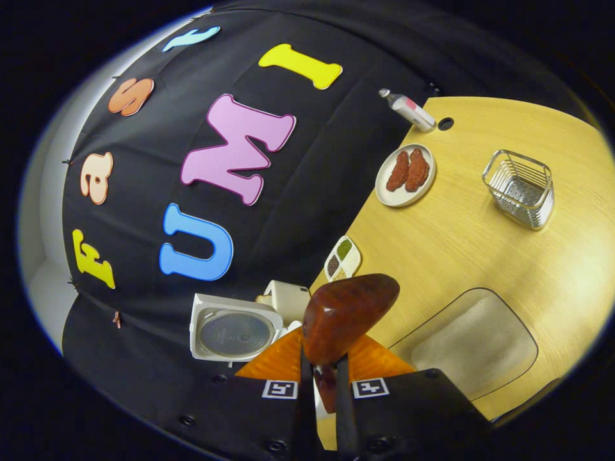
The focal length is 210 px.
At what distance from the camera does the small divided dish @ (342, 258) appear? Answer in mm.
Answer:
631 mm
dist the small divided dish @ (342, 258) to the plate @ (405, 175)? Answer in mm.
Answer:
343 mm
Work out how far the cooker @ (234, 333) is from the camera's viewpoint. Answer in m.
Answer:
0.427 m
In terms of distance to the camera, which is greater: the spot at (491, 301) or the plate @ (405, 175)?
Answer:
The plate @ (405, 175)
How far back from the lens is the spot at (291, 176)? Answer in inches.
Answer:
26.3 in
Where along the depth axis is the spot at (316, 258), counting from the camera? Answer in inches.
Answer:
31.7 in
